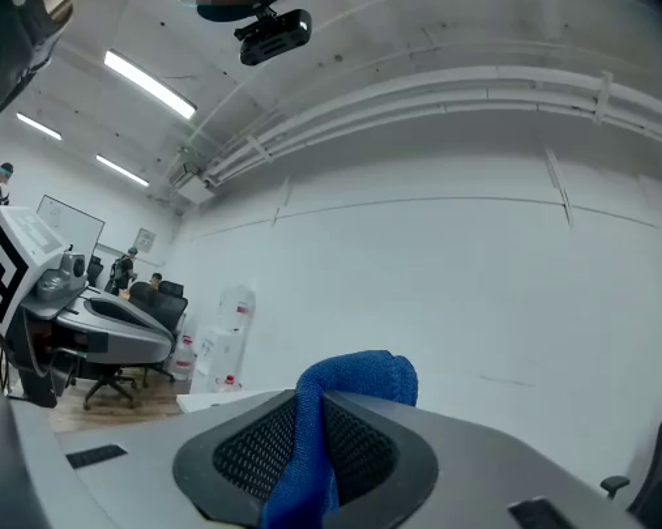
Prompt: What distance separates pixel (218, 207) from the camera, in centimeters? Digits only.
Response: 330.1

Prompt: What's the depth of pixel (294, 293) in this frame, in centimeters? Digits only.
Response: 161.5

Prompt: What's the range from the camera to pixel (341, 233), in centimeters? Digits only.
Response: 161.7

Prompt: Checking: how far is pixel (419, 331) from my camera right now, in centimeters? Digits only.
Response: 104.7

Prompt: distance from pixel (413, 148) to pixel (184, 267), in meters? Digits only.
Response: 3.925

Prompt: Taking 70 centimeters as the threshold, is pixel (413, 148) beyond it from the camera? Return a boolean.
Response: true

